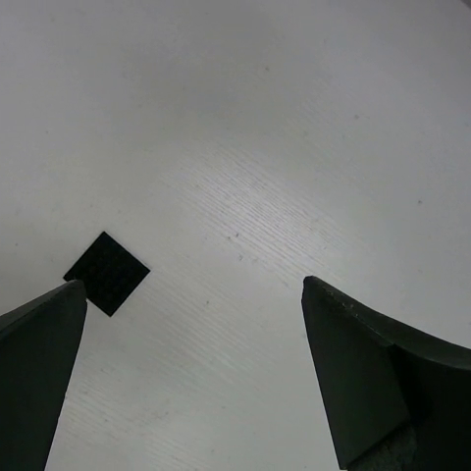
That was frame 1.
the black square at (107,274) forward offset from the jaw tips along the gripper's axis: 90 millimetres
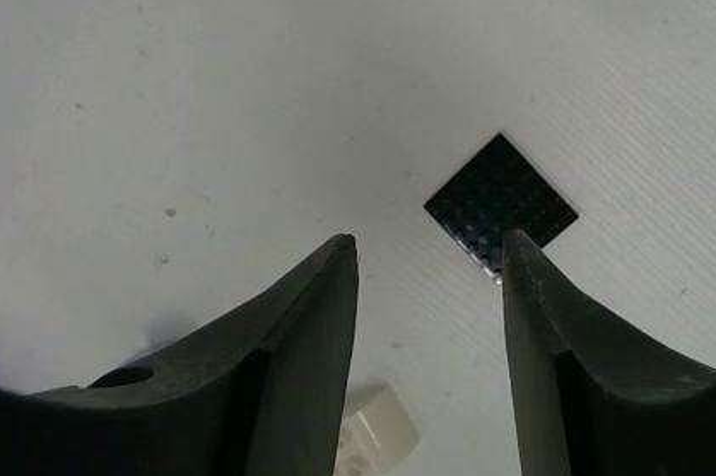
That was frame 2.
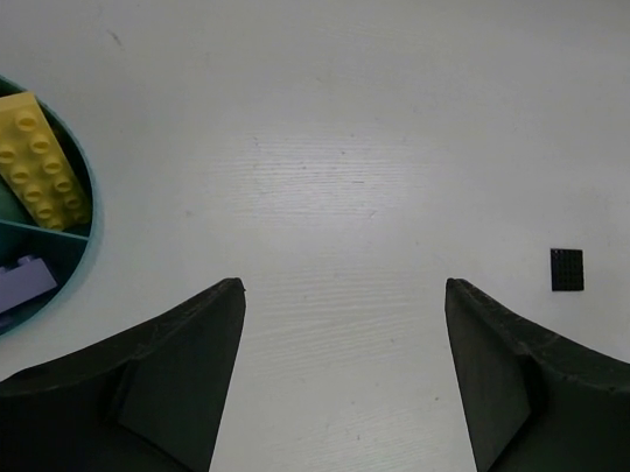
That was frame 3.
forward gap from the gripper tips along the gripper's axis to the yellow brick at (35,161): 104 millimetres
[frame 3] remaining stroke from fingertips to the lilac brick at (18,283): 59 millimetres
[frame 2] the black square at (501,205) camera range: 286 millimetres
